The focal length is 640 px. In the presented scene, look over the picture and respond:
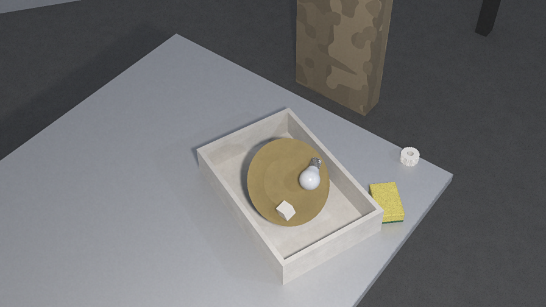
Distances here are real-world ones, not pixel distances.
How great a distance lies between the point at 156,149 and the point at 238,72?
13.84 inches

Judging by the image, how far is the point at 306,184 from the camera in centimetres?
142.8

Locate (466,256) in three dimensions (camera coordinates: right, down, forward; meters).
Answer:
(0.731, 0.388, 2.425)

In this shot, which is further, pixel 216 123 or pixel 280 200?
pixel 216 123

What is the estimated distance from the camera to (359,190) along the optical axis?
1426 mm

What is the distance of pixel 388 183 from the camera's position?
4.907ft

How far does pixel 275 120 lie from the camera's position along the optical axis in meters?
1.59

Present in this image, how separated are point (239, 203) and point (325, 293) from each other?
26.7cm

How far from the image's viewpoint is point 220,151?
155.3 centimetres

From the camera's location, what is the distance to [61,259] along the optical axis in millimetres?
1408

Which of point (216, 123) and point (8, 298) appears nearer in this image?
point (8, 298)

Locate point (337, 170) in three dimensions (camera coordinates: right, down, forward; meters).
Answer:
(0.150, 0.040, 1.482)

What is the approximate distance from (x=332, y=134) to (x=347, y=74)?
1.24 meters

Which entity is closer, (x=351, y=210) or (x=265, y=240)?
(x=265, y=240)

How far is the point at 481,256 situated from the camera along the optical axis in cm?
242.4

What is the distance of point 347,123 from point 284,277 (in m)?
0.50

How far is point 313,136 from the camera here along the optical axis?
1537 mm
